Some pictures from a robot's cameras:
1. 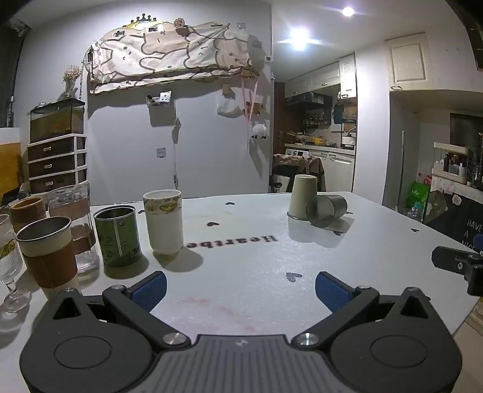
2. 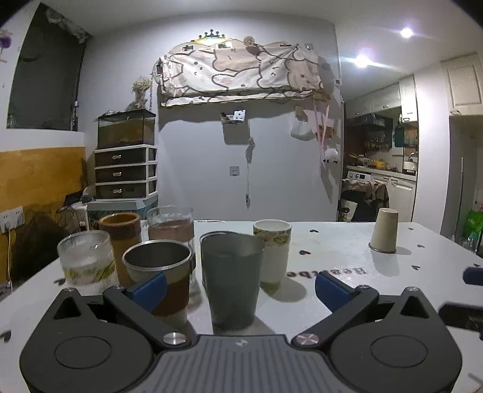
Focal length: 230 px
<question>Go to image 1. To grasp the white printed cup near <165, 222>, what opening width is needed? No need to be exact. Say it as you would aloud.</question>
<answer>Two inches</answer>
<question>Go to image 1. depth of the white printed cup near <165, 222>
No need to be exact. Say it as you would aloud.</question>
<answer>Thirteen inches</answer>
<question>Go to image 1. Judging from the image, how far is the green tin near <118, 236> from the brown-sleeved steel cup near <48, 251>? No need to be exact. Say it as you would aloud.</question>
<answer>Five inches</answer>
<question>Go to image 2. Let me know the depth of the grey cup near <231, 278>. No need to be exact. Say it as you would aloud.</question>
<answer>Nine inches</answer>
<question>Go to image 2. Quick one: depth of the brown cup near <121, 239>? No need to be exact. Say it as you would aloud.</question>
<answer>Twelve inches</answer>
